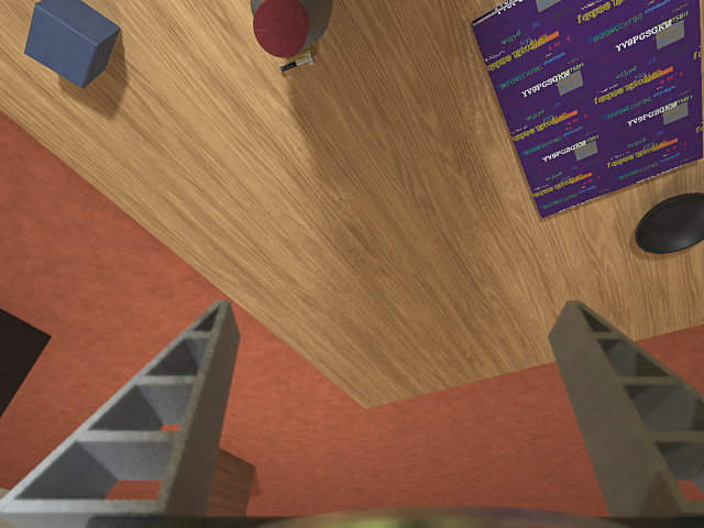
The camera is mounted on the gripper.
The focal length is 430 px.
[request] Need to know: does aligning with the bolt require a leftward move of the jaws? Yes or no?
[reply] yes
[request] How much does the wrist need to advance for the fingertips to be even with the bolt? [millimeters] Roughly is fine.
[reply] 333 millimeters
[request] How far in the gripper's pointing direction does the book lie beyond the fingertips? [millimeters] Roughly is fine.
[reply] 322 millimeters
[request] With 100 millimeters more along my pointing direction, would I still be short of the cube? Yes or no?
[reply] yes
